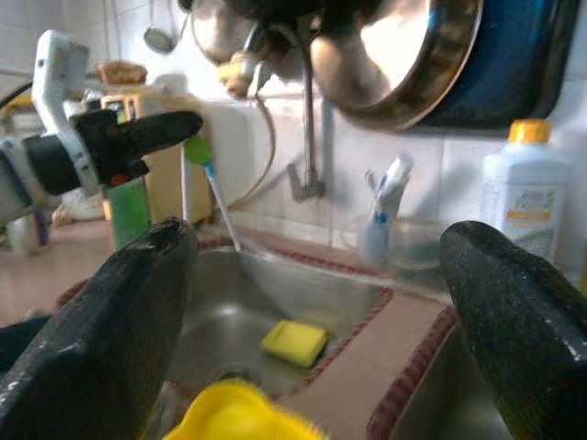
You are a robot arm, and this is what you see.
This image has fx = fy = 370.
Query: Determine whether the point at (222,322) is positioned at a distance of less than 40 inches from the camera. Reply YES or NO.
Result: YES
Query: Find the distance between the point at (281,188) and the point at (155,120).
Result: 17.4 inches
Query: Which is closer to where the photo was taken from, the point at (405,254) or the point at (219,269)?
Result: the point at (405,254)
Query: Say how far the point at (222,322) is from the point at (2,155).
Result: 21.9 inches
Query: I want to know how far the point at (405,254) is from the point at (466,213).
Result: 5.0 inches
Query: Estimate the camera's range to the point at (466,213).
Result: 21.3 inches
